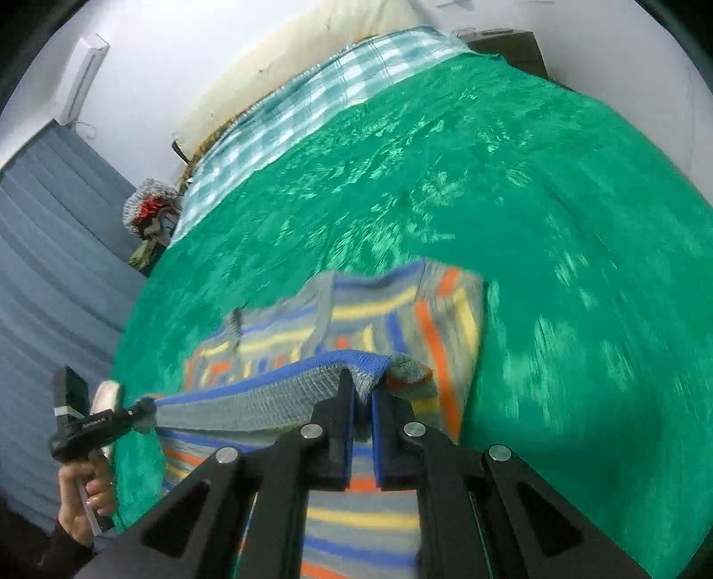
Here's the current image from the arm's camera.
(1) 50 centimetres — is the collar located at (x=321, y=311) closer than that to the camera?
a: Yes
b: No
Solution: a
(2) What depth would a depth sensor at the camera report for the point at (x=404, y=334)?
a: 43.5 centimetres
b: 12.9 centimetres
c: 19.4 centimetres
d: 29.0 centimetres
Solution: c
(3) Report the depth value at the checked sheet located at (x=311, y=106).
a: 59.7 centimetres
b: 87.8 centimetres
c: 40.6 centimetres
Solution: b
